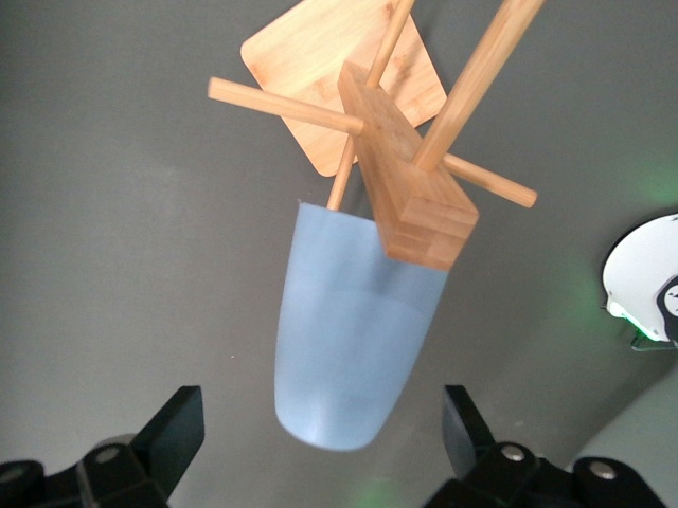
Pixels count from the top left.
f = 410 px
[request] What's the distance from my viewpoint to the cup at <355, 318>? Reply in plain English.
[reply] The range from the camera to the cup at <355, 318> is 7.1 inches.
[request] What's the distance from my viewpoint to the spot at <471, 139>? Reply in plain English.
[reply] The range from the camera to the spot at <471, 139> is 18.5 inches.
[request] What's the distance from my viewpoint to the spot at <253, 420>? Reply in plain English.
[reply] The range from the camera to the spot at <253, 420> is 27.8 inches.
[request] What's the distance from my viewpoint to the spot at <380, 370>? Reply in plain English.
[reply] The range from the camera to the spot at <380, 370> is 7.4 inches.
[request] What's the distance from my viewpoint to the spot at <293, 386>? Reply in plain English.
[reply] The range from the camera to the spot at <293, 386> is 7.8 inches.
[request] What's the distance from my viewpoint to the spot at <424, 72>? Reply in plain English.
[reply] The range from the camera to the spot at <424, 72> is 17.1 inches.
